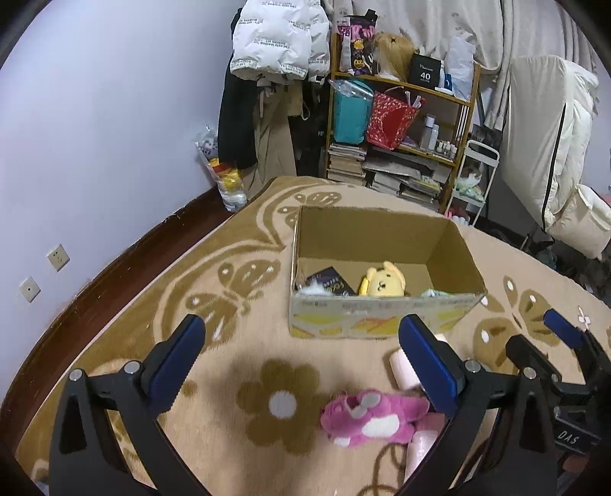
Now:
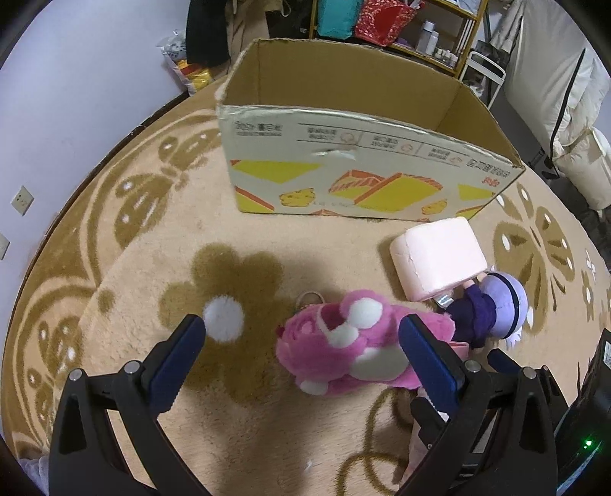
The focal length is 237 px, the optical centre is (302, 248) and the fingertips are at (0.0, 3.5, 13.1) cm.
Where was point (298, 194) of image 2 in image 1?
[331, 329]
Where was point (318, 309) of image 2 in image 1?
[344, 398]
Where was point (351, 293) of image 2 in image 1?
[364, 390]
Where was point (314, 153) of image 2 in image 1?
[344, 313]
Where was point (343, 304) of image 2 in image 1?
[358, 396]
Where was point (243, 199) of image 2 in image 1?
[295, 331]
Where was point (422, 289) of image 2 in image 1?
[409, 383]
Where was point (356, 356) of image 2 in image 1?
[366, 422]
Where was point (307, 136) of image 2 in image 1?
[341, 307]
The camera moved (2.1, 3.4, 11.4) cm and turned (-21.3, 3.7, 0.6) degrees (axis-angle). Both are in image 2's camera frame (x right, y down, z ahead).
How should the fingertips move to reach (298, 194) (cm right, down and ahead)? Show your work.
Match in image 1: (331, 329)
Lens distortion: too large to triangulate
Depth ≈ 17.7 cm
Right of the camera = (x − centre x) × depth / focal length = (298 − 302) × 17.7 / 237 = -0.3 cm
Down from the camera = (y − centre y) × depth / focal length = (194 − 248) × 17.7 / 237 = -4.0 cm
Offset = (right, down, depth) − fingertips = (-0.3, -4.0, 17.7) − (0.0, 3.5, 13.1) = (-0.3, -7.5, 4.6) cm
If I closed now, would that point be between the fingertips? no
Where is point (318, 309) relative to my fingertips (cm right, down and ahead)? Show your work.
Match in image 1: (344, 398)
Lens distortion: too large to triangulate
Depth ≈ 13.4 cm
Right of the camera = (x − centre x) × depth / focal length = (318 − 302) × 13.4 / 237 = 0.9 cm
Down from the camera = (y − centre y) × depth / focal length = (309 − 248) × 13.4 / 237 = 3.4 cm
Offset = (right, down, depth) − fingertips = (0.9, 3.4, 13.4) − (0.0, 3.5, 13.1) = (0.9, -0.1, 0.3) cm
If I closed now, would that point be between the fingertips? yes
